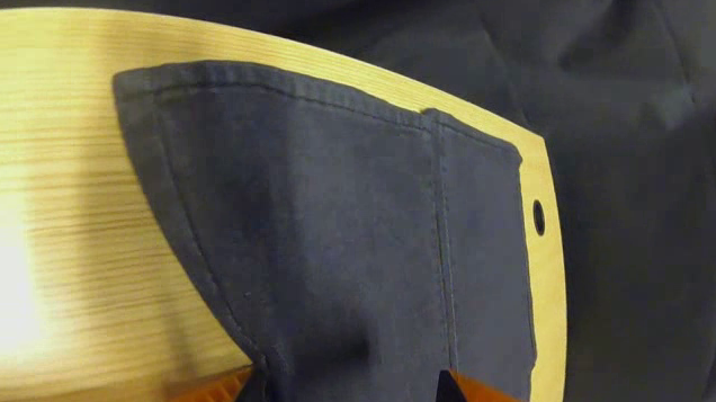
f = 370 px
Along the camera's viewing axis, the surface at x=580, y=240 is 0.68m out.
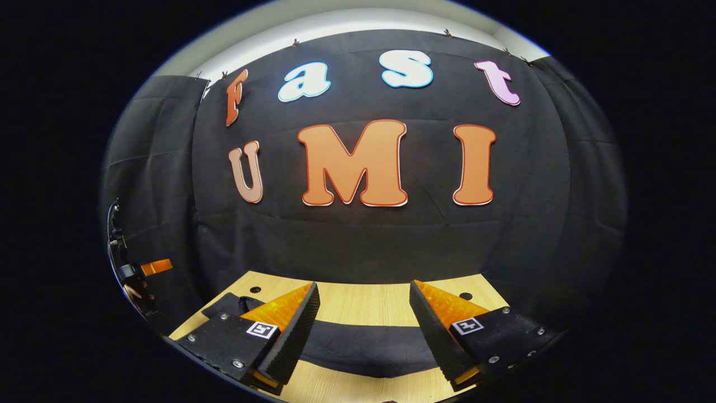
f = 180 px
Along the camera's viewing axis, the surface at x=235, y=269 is 0.86m out.
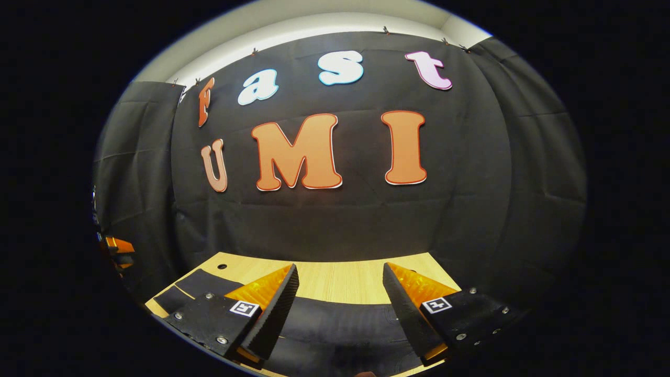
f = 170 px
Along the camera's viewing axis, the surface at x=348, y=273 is 0.62m out.
